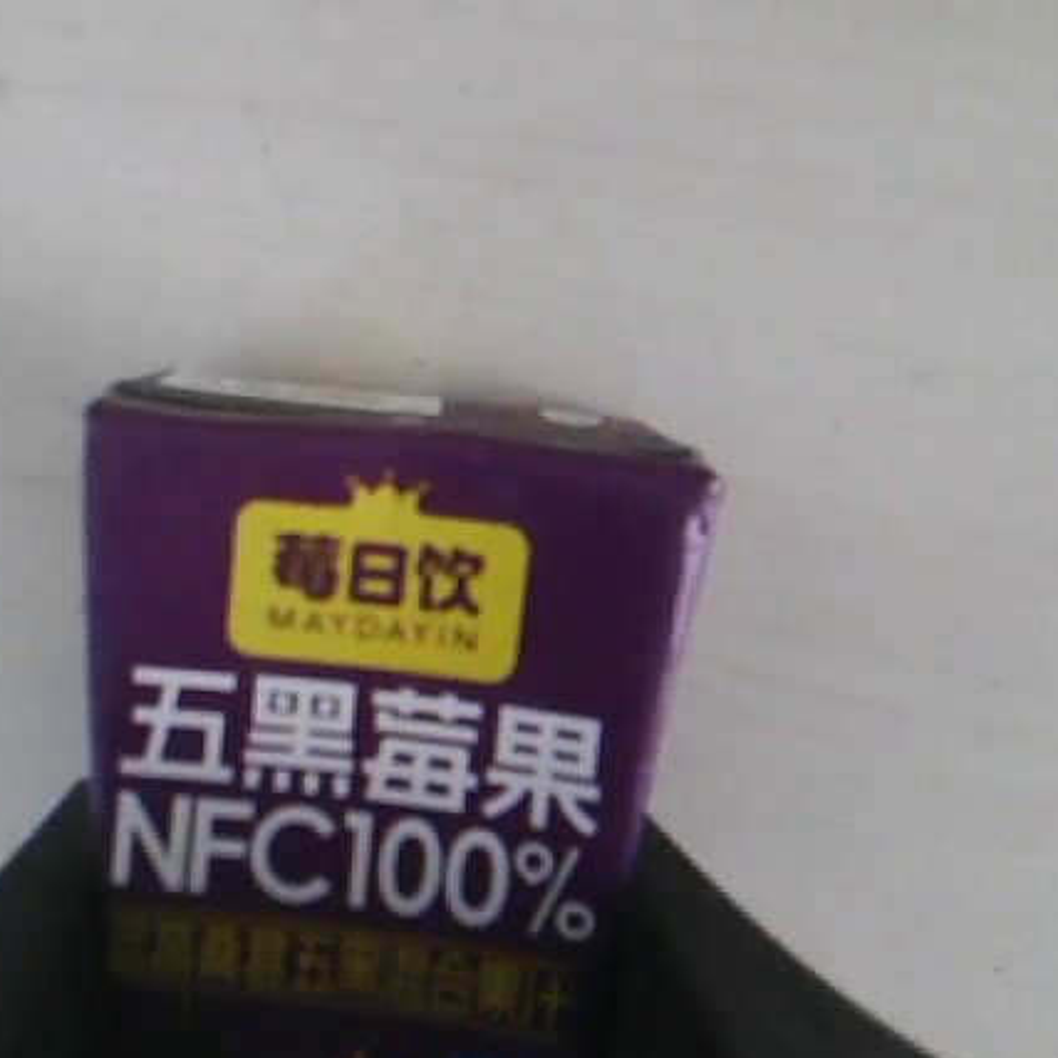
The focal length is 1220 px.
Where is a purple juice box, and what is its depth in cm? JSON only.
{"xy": [390, 618], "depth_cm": 9.1}
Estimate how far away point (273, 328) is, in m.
0.12
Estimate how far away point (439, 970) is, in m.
0.08
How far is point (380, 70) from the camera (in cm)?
11.2
